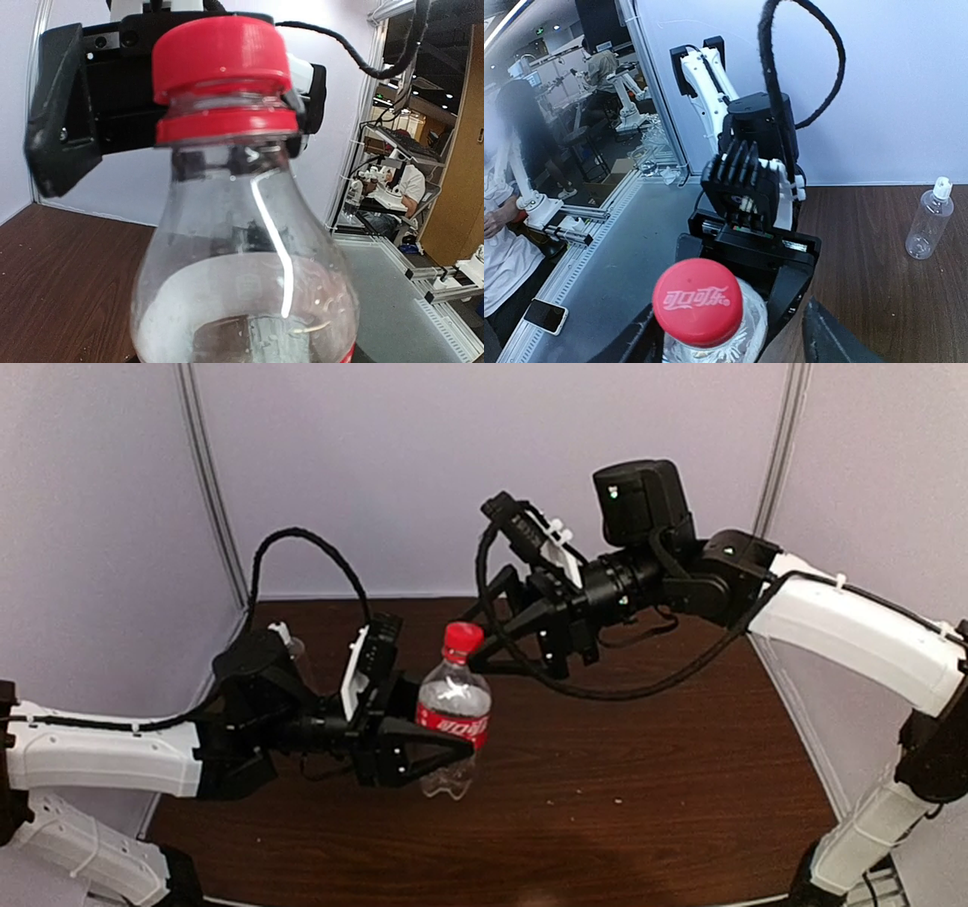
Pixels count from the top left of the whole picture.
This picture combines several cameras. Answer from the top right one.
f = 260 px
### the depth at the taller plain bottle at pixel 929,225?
36.5 centimetres

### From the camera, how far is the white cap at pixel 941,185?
33.1 centimetres

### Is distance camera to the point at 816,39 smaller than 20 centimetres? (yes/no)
No

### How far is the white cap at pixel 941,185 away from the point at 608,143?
363.3 centimetres

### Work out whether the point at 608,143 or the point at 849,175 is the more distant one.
The point at 608,143

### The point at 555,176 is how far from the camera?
242.6 centimetres

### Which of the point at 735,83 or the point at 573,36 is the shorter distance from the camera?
The point at 735,83

